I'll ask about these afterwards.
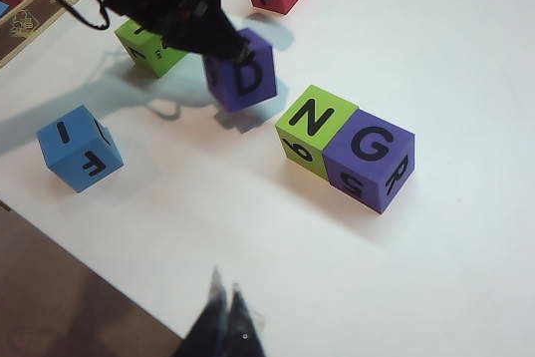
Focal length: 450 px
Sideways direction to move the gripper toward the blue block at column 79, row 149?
Left
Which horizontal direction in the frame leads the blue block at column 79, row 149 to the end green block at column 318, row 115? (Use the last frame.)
Right
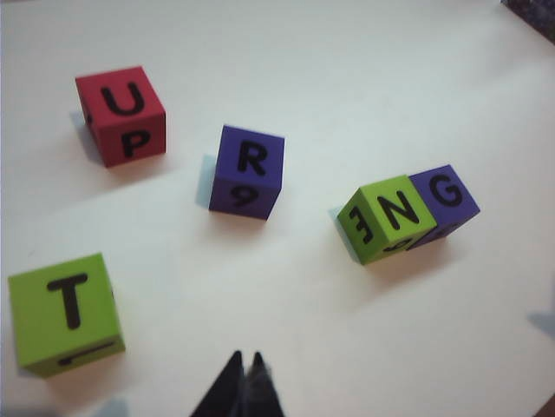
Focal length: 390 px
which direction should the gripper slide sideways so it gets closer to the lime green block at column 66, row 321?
Left
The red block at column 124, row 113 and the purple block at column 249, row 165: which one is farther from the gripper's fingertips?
The red block
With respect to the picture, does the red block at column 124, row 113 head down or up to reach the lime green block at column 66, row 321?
Down
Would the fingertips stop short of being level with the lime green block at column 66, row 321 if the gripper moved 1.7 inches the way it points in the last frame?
Yes
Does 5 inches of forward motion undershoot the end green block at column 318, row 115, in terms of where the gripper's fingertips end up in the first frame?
Yes
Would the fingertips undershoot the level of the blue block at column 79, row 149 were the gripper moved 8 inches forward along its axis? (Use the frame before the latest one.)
Yes
